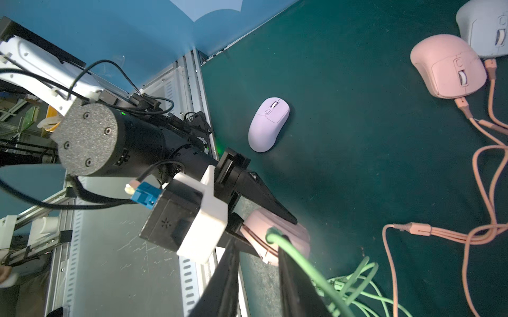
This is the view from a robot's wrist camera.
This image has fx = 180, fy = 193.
Q1. Determine whether the mouse at pixel column 272, row 113 is narrower than 8 cm. Return a boolean.
A1. True

Q2. Can you tell how far the mouse at pixel column 272, row 113 is from the camera? (Unit: centimeters)
A2. Approx. 35.1 cm

